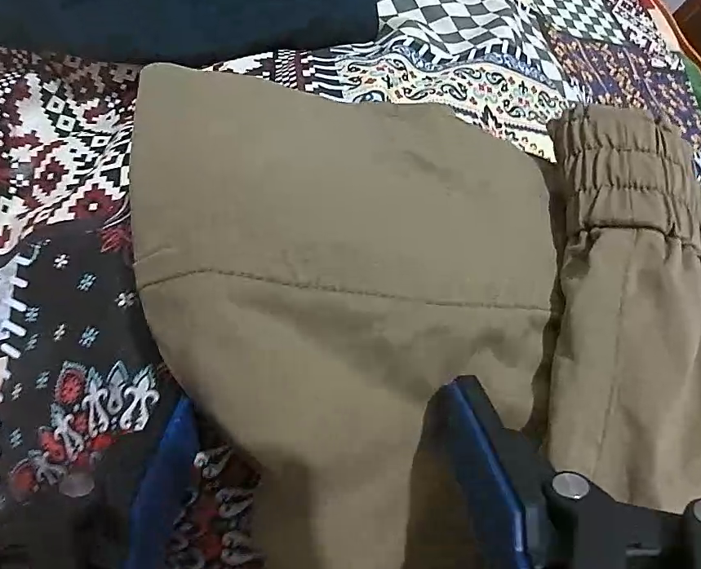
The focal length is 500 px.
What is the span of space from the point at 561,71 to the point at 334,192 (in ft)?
0.908

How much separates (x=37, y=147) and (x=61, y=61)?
0.201 ft

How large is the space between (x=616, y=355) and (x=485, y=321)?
0.040m

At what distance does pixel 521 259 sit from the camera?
14.1 cm

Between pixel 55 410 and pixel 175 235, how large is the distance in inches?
2.94

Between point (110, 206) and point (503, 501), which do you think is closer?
point (503, 501)

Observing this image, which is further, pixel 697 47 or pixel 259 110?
pixel 697 47

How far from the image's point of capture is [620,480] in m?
0.109

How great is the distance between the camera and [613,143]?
15.4cm

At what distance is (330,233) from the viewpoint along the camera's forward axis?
116 millimetres

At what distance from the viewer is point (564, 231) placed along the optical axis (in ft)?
0.510

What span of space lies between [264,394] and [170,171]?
5.5cm

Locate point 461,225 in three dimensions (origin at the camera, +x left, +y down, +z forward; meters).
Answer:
(-0.031, -0.016, 0.137)

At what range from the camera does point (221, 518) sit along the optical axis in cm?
10.5

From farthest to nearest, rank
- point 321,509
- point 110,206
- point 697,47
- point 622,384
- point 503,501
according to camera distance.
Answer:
point 697,47
point 110,206
point 622,384
point 321,509
point 503,501

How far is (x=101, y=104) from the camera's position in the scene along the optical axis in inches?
10.18

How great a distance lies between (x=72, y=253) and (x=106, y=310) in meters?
0.040

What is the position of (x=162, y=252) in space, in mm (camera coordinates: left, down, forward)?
(41, -7, 104)

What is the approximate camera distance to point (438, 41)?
258 millimetres

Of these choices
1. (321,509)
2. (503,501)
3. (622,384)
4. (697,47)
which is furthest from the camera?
(697,47)

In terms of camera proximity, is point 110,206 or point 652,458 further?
point 110,206

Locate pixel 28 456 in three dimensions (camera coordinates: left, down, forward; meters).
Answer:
(0.100, 0.055, 0.126)

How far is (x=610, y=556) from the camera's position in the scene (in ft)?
0.191
